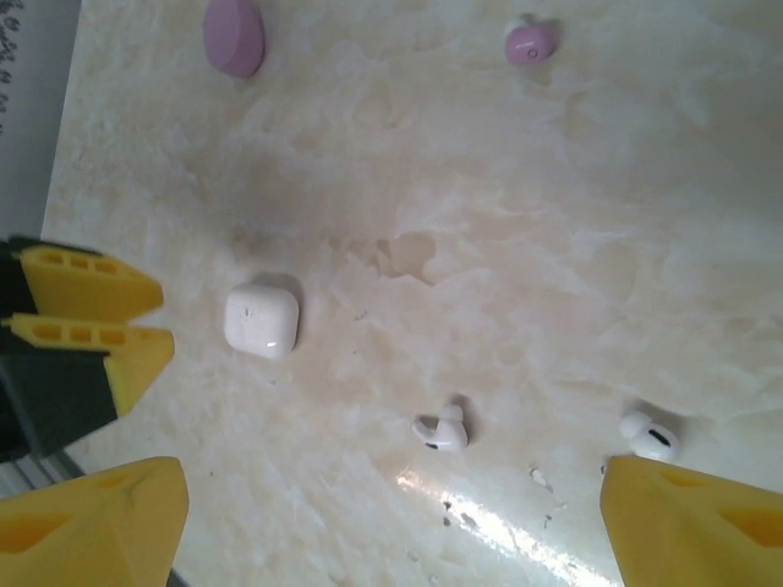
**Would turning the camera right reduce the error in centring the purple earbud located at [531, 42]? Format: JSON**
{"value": "yes"}

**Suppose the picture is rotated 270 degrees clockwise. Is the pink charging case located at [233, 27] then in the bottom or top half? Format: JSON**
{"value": "bottom"}

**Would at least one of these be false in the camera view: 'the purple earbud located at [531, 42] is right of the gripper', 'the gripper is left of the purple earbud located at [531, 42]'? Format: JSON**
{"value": "no"}

